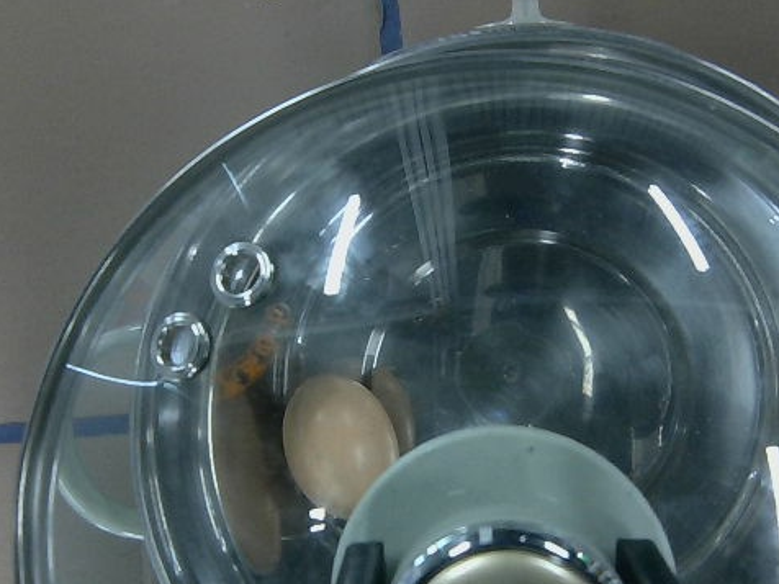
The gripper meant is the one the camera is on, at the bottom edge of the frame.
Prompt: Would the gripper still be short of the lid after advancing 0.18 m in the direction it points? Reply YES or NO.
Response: NO

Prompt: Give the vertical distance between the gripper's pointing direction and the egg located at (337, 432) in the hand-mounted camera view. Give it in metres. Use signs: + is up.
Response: 0.006

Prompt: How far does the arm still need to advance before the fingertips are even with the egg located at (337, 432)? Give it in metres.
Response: 0.094

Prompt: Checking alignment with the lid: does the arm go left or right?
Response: left

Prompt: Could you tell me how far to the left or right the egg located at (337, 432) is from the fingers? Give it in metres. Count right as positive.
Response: -0.047

